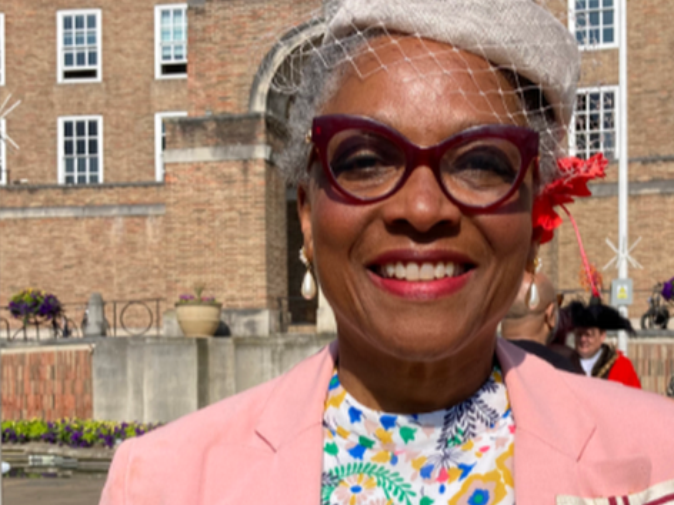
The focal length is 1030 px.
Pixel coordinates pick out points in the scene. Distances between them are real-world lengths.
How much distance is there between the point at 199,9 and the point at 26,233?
14602 mm

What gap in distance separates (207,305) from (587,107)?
58.9ft

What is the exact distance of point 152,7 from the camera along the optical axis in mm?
38721

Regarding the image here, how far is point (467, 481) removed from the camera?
5.93ft

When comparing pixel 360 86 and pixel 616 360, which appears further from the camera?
pixel 616 360

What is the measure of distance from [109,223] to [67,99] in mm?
7232

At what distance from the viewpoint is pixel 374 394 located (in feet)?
6.21

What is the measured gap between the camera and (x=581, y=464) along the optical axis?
1733 mm

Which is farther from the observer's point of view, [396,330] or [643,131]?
[643,131]

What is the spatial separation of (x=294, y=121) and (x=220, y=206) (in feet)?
68.4

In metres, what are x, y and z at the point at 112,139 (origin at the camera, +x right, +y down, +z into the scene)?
(-8.31, -4.19, 38.97)

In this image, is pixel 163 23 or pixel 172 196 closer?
pixel 172 196

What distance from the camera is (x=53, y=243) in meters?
34.5

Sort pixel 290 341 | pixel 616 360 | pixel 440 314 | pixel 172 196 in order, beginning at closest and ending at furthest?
pixel 440 314 < pixel 616 360 < pixel 290 341 < pixel 172 196

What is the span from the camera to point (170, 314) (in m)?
22.2

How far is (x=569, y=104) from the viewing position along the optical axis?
6.48ft

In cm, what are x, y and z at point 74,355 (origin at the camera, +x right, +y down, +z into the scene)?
(-515, 205, 2054)

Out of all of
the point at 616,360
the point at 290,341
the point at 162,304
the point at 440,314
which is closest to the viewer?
the point at 440,314

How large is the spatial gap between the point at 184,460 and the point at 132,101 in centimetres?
3831

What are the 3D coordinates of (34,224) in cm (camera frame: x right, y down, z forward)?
(-992, -90, 3460)

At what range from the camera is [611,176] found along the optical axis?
3283 centimetres

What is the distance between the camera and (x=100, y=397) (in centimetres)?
1968

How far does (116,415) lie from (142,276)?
15.1 meters
